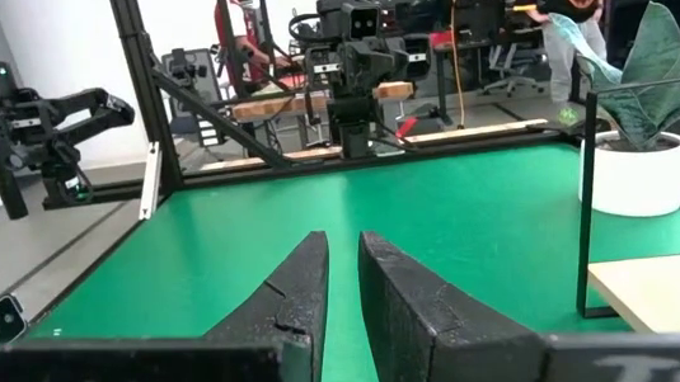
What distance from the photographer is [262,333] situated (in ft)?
0.19

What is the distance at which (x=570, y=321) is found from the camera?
0.34m

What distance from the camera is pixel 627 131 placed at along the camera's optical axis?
0.48 metres

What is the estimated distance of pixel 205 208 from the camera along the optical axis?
69.2 cm

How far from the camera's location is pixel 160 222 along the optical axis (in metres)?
0.66

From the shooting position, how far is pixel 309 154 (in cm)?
87.2

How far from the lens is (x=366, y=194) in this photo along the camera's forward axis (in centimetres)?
65.5

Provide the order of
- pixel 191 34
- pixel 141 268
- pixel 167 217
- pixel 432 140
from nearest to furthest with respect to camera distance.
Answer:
pixel 141 268 → pixel 167 217 → pixel 432 140 → pixel 191 34

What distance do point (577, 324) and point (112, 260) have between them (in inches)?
21.49

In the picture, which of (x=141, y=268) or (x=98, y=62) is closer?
(x=141, y=268)

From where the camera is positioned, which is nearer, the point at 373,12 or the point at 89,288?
the point at 89,288

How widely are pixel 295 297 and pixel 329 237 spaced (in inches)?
18.19

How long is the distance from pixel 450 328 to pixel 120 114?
87.8 cm

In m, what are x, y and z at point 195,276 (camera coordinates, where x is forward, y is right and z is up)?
(0.482, -0.173, -0.101)

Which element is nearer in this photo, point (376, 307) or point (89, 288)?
point (376, 307)

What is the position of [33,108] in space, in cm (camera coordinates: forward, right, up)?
(71.5, -56.2, 15.2)

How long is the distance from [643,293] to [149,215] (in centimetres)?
67.3

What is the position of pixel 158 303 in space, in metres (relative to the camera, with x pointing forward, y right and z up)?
(0.436, -0.197, -0.123)

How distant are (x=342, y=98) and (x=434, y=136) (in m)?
0.24

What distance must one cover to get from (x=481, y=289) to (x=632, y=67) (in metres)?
0.28

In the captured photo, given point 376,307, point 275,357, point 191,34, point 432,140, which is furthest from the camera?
point 191,34

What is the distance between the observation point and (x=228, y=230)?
1.963 ft

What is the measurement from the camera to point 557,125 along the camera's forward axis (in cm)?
78.3
